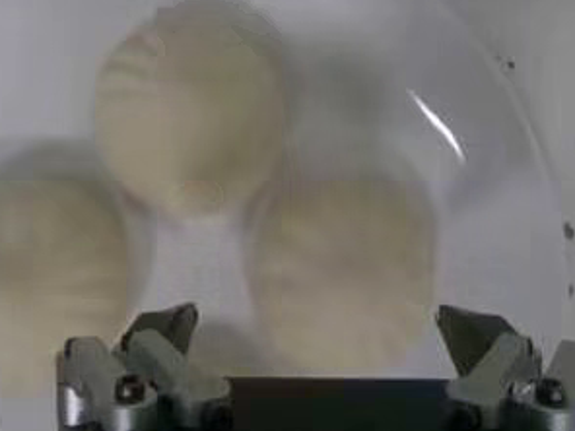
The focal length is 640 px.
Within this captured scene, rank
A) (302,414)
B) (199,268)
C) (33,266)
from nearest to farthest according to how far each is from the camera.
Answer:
(302,414)
(33,266)
(199,268)

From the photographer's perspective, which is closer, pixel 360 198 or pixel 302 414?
pixel 302 414

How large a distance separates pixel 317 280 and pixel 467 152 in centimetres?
8.9

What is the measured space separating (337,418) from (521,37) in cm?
22.3

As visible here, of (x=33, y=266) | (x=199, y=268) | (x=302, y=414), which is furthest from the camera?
(x=199, y=268)

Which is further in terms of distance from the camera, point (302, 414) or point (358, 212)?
point (358, 212)

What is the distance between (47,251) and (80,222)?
0.056 feet

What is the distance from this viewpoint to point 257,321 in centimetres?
27.9

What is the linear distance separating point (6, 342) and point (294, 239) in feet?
0.395

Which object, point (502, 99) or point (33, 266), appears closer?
point (33, 266)

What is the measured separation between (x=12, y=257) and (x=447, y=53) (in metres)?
0.199

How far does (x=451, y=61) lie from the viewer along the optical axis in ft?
0.921

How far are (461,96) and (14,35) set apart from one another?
0.192 metres

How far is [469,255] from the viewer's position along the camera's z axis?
0.291 metres

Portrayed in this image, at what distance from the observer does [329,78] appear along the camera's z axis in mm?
280

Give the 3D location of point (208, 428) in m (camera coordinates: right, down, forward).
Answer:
(-0.018, 0.048, 0.148)

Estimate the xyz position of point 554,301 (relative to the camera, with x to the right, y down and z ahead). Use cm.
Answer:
(12.2, 3.9, 29.3)

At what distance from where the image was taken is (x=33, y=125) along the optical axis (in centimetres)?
26.1

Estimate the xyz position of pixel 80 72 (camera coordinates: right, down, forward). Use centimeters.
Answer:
(-8.7, -6.0, 26.2)

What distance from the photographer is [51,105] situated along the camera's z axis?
0.261m

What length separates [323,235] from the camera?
0.929 ft

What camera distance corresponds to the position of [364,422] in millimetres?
152

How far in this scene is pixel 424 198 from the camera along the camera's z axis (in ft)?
0.948
